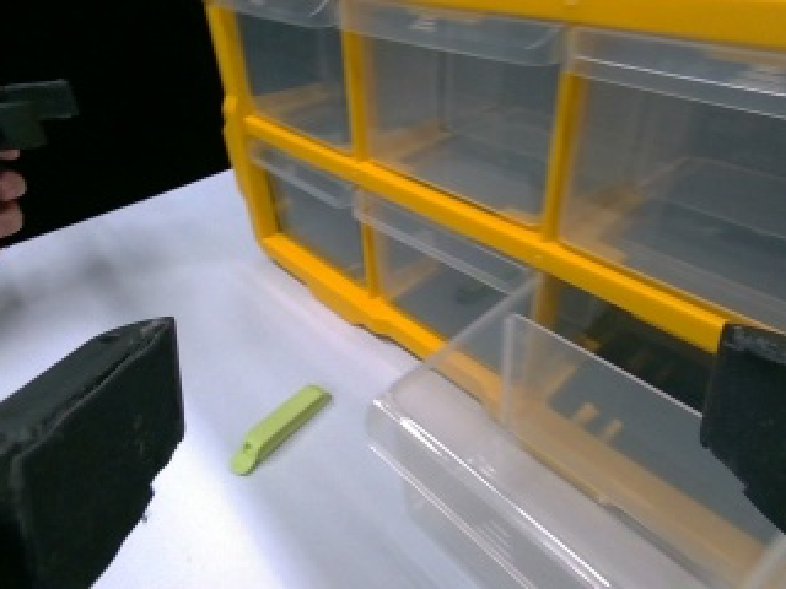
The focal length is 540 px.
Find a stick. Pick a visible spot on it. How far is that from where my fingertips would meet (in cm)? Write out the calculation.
Where the fingertips would meet: pixel (429, 325), depth ≈ 11.2 cm
Stick: pixel (276, 430), depth ≈ 29.1 cm
Forward = object depth - fingertip depth = 29.1 - 11.2 = 17.9 cm
Right of the fingertips ≈ -6.9 cm
Down from the fingertips ≈ 6.8 cm
Straight-line distance = √(forward² + right² + down²) = √(17.9² + (-6.9)² + 6.8²) = 20.4 cm
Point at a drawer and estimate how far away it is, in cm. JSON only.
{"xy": [556, 430], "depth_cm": 23.4}
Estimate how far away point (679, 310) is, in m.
0.185
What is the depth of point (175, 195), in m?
0.556
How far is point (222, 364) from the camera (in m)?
0.349
